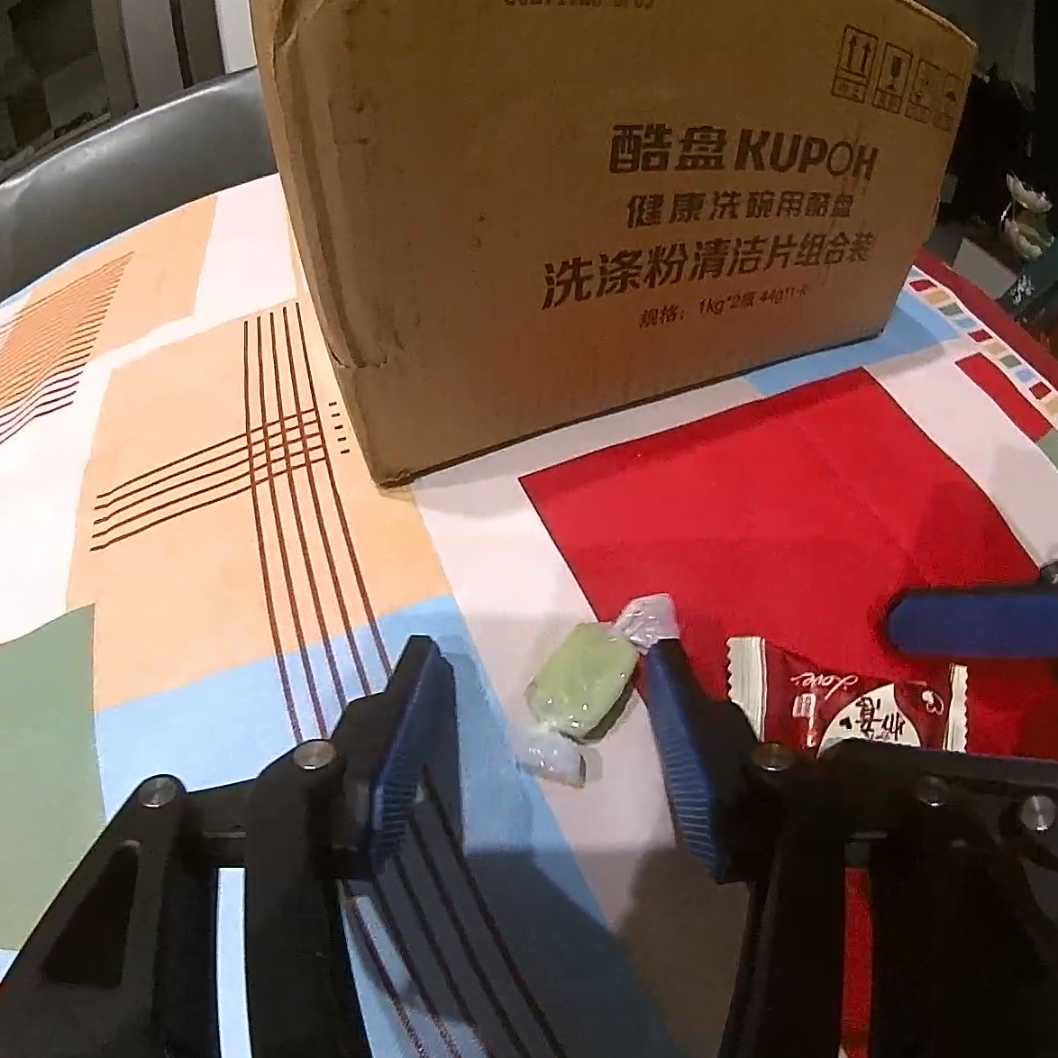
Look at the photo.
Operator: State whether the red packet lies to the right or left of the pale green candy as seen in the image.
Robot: right
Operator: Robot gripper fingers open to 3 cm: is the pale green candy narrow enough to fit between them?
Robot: yes
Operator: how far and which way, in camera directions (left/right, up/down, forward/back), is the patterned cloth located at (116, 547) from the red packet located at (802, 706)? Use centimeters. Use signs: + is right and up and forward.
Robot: -19.9, 3.0, 4.0
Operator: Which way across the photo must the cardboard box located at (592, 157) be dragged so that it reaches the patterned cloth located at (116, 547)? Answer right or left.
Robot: left
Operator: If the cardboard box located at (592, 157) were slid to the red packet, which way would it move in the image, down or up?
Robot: down
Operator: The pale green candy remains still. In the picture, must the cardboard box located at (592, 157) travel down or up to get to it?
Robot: down
